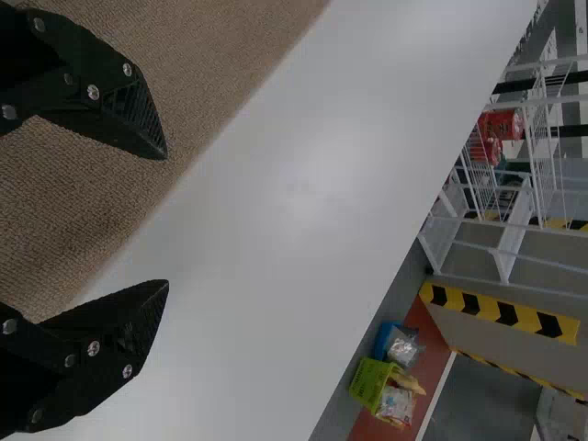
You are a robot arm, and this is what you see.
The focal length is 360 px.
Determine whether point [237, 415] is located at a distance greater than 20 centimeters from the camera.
Yes
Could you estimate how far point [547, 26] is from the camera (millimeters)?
3566 millimeters
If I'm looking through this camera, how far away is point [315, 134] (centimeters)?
34.9 centimeters
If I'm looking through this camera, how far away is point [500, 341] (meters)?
2.120 meters
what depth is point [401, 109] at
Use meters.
0.447 meters
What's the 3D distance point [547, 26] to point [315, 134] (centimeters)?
444.4 centimeters
